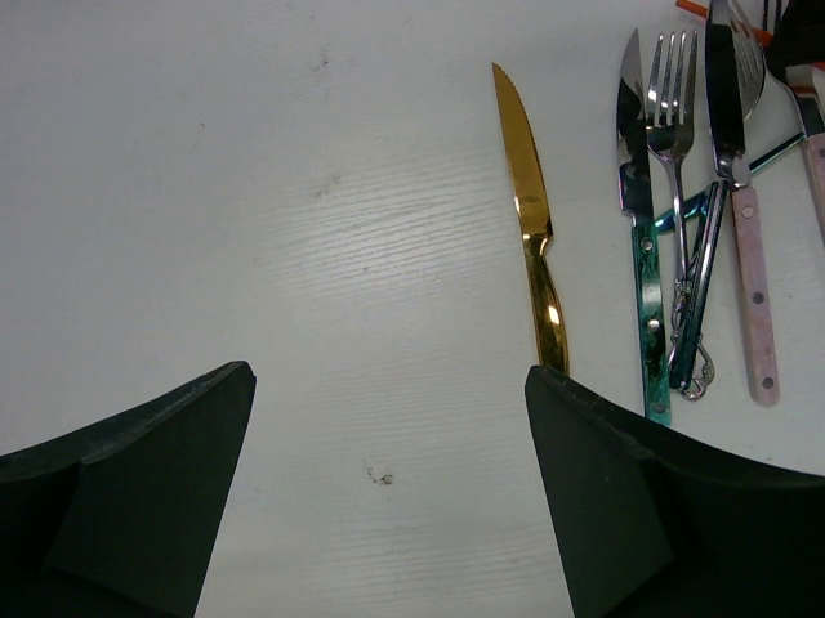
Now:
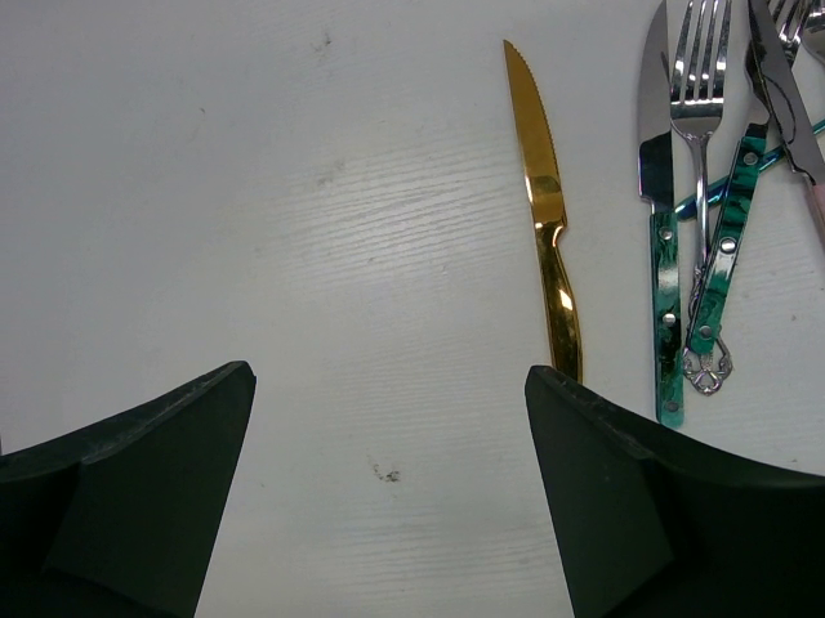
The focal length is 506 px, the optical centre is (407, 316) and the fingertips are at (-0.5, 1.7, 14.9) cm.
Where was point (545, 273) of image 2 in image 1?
[533, 281]
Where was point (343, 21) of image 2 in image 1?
[340, 42]
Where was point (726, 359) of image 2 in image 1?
[709, 366]
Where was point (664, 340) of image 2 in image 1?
[649, 344]
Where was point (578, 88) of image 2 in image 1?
[561, 109]
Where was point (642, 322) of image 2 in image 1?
[628, 328]
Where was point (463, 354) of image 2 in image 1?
[455, 359]
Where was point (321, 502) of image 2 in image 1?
[316, 506]
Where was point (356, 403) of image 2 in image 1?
[351, 408]
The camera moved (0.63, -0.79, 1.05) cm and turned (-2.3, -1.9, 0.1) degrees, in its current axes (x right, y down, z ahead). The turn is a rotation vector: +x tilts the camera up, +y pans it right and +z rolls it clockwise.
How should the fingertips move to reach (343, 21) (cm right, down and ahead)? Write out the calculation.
In image 1: (340, 42)
Lens distortion: small
With the camera's turn undone = (340, 42) rotated by (2.3, 1.9, -0.1) degrees = (355, 16)
Parallax in x = 355 - 343 = 12 px
Pixels from centre = 355 - 407 = -52 px
Depth = (focal length × move right - pixels from centre × move ahead) / parallax = (506 × 0.63 - (-52) × 1.05) / 12 = (318.78 - (-54.6)) / 12 = 373.38 / 12 = 31.1 cm
Right of the camera ≈ -4.0 cm
Down from the camera ≈ -18.4 cm
Offset = (right, down, depth) - fingertips = (-4.0, -18.4, 31.1) - (-0.5, 1.7, 14.9) = (-3.5, -20.1, 16.2) cm
Between the fingers? no
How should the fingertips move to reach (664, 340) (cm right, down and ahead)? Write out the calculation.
In image 1: (649, 344)
Lens distortion: small
With the camera's turn undone = (649, 344) rotated by (2.3, 1.9, -0.1) degrees = (670, 324)
Parallax in y = 324 - 340 = -16 px
Pixels from centre = 324 - 316 = 8 px
Depth = (focal length × move down - pixels from centre × move ahead) / parallax = (506 × (-0.79) - 8 × 1.05) / (-16) = (-399.74 - 8.4) / (-16) = -408.14 / (-16) = 25.5 cm
Right of the camera = (x - centre x) × depth / focal length = (664 - 407) × 25.5 / 506 = 13.0 cm
Down from the camera = (y - centre y) × depth / focal length = (340 - 316) × 25.5 / 506 = 1.2 cm
Offset = (right, down, depth) - fingertips = (13.0, 1.2, 25.5) - (-0.5, 1.7, 14.9) = (13.5, -0.5, 10.6) cm
Between the fingers? no
